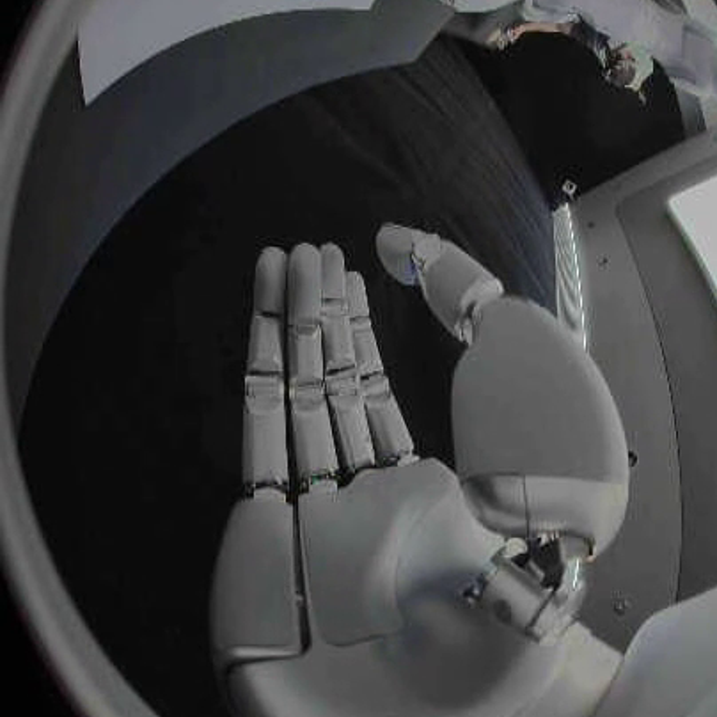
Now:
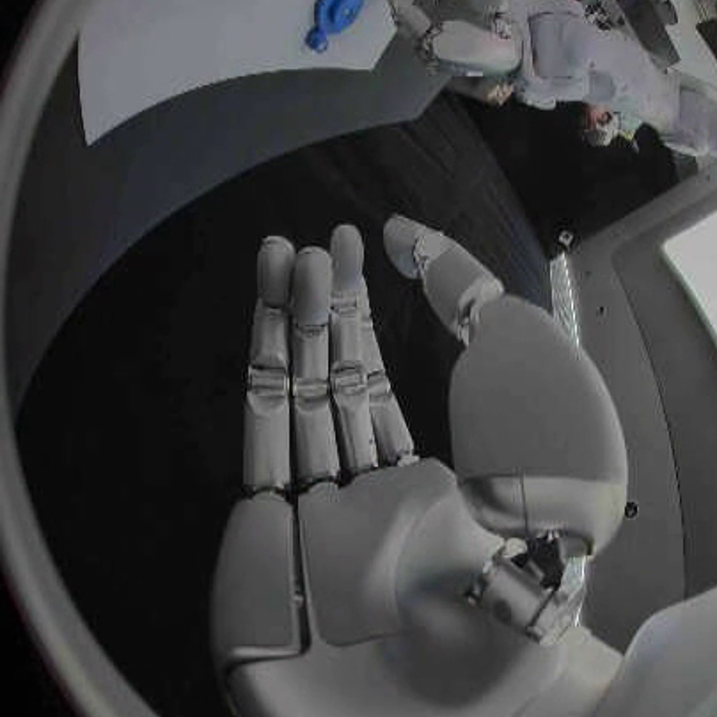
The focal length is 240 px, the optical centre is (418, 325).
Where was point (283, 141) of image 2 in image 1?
[280, 86]
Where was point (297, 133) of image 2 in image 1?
[294, 78]
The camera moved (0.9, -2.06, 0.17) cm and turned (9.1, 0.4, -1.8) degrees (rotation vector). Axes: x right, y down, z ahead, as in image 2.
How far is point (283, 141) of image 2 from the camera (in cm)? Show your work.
Same point in image 1: (280, 86)
Lens distortion: too large to triangulate
Depth by eye: about 29.0 cm
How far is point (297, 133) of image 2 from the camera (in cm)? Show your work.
Same point in image 1: (294, 78)
Lens distortion: too large to triangulate
Depth by eye: about 30.7 cm
